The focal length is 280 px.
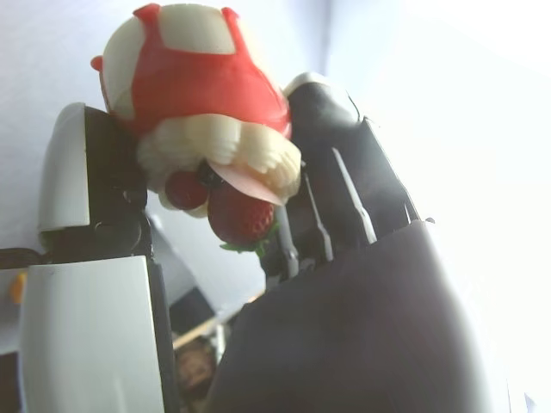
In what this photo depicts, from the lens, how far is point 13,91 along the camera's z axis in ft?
0.52

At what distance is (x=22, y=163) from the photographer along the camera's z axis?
19.6cm

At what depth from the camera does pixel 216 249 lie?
0.759 feet

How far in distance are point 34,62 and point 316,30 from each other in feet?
0.80

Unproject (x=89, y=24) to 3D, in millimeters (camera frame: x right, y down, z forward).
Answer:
(-116, -110, 156)

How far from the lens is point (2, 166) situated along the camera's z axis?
0.19m

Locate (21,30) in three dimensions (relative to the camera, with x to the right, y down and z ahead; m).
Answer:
(-0.139, -0.096, 0.137)

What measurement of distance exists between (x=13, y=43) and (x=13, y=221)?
15.7 centimetres

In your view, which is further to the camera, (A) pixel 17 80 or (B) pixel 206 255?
(B) pixel 206 255

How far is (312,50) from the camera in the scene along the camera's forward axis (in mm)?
312

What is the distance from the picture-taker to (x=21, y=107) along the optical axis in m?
0.17

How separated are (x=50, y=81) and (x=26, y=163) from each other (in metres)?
0.07

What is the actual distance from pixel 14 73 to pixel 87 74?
38 millimetres

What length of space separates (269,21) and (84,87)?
157 millimetres

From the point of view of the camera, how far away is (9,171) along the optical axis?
0.19m

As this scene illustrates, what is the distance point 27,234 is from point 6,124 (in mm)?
128

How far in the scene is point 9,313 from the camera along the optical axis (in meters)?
0.33

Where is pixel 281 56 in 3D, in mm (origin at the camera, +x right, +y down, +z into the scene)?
(-13, -167, 290)

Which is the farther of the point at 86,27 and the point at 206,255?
the point at 206,255

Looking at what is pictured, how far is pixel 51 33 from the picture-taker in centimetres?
14.7
